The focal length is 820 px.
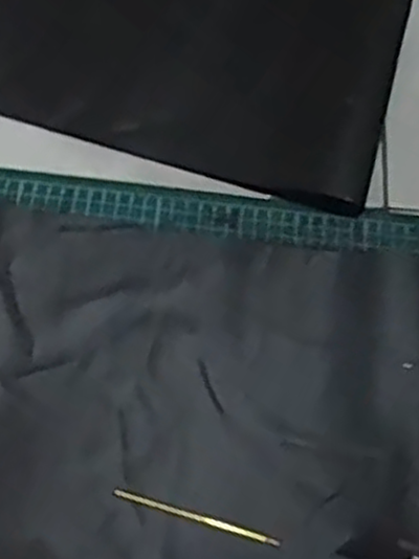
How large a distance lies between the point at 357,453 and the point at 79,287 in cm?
21.1

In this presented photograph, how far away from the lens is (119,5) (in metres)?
0.635

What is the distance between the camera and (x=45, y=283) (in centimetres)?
54.8

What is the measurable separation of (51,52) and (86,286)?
0.194 m

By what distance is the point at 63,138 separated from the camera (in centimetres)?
60.2

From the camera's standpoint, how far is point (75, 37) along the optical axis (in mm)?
621

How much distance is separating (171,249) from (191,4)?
0.219m

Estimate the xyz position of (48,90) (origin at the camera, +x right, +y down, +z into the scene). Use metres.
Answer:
(-0.121, -0.142, 0.612)

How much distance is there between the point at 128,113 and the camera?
2.005 feet

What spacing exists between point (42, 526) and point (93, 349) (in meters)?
0.114

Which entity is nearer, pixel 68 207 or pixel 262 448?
pixel 262 448

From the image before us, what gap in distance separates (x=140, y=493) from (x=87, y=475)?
1.39 inches

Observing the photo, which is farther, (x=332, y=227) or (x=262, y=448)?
(x=332, y=227)

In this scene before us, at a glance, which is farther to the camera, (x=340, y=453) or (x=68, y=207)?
(x=68, y=207)

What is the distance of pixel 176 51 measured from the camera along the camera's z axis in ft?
2.084

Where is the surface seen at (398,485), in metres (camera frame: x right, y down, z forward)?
(0.119, 0.130, 0.523)

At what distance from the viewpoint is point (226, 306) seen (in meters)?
0.542

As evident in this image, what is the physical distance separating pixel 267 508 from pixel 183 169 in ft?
0.811

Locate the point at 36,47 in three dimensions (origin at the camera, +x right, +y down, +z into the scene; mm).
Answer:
(-131, -176, 615)

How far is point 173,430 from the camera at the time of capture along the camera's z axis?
20.82 inches

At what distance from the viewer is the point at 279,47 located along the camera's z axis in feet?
2.092
